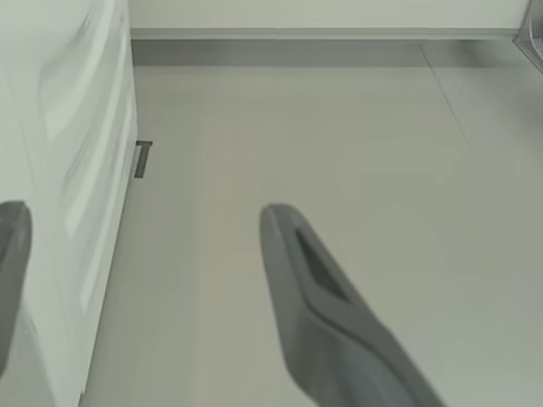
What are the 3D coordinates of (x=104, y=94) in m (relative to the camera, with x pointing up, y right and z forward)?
(0.101, -0.153, 0.527)

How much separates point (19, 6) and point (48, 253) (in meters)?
0.159

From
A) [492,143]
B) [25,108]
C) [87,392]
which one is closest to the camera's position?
[25,108]

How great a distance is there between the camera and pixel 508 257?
0.685 meters

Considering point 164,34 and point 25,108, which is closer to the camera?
point 25,108

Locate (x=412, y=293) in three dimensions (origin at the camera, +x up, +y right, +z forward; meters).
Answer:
(-0.086, 0.132, 0.635)

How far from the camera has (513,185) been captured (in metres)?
0.779

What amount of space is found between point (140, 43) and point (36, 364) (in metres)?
0.738

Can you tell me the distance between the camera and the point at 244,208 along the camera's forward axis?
0.705m

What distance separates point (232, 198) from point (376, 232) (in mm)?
163

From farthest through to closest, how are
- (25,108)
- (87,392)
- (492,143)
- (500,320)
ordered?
(492,143), (500,320), (87,392), (25,108)

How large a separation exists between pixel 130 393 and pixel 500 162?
0.542 metres

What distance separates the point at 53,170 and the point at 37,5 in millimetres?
107

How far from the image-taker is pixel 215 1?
83.8 cm

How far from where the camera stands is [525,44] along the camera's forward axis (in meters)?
0.922

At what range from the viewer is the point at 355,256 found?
663 mm

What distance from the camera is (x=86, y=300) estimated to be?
0.487m

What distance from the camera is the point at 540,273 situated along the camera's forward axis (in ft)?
2.204

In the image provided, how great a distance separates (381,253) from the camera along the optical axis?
0.672m

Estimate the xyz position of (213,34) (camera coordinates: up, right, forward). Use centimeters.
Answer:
(25.4, -8.6, 87.4)

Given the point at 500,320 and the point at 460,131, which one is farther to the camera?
the point at 460,131

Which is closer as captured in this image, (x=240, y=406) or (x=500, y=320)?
(x=240, y=406)

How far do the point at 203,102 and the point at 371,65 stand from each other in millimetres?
285
